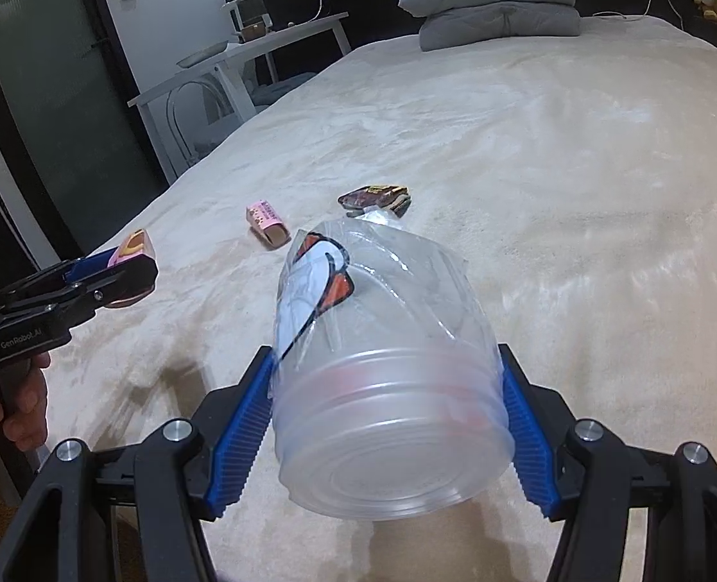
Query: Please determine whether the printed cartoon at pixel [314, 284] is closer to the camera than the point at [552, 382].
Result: Yes
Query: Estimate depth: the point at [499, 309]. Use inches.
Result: 10.3 inches
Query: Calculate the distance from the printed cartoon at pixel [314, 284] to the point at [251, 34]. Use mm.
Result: 1614 millimetres
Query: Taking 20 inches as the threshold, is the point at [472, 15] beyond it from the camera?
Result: Yes
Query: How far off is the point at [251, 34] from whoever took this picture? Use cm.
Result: 128.9 centimetres
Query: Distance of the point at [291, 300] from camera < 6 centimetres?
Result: No
